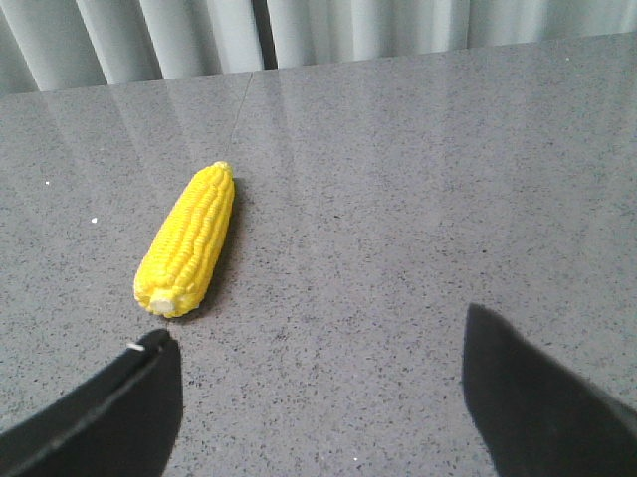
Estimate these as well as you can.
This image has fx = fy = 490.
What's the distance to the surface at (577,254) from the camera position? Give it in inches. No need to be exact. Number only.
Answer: 14
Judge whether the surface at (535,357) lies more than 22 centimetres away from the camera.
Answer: no
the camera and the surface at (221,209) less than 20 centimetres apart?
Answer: no
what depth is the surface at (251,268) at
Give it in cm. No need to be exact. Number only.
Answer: 39
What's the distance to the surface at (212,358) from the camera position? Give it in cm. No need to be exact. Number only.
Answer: 33
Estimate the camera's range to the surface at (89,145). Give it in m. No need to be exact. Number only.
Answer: 0.59
